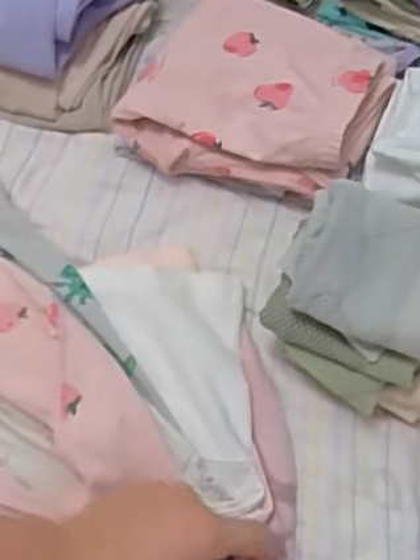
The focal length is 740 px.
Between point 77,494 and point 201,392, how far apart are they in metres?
0.094

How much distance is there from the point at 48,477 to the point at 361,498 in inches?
7.49

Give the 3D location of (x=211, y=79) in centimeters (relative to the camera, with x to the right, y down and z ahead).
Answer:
(0.2, -15.4, 56.3)

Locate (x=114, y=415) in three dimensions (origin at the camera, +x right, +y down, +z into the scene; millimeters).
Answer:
(-55, 77, 438)

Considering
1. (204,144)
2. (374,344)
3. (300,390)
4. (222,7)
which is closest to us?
(374,344)

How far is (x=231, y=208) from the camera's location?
560 millimetres

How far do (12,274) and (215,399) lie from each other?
0.162 meters

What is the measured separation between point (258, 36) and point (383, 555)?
38.7 centimetres

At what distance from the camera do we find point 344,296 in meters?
0.425

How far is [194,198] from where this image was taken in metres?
0.566

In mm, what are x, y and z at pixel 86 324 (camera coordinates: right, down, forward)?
(-79, 28, 487)

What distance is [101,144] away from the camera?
59.1 cm

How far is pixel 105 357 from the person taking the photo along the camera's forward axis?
0.467 meters

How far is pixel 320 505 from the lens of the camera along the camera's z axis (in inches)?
18.35

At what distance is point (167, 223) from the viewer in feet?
1.831

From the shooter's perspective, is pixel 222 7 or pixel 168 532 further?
pixel 222 7

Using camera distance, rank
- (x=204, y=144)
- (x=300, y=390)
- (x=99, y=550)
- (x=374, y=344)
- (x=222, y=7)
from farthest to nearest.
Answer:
(x=222, y=7)
(x=204, y=144)
(x=300, y=390)
(x=374, y=344)
(x=99, y=550)

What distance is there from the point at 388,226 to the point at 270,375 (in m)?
0.126

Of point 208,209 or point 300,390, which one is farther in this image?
point 208,209

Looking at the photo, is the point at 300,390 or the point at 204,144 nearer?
the point at 300,390

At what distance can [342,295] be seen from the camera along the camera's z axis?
0.424 metres

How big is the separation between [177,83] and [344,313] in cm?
23.6

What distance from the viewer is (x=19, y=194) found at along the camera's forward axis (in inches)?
22.72
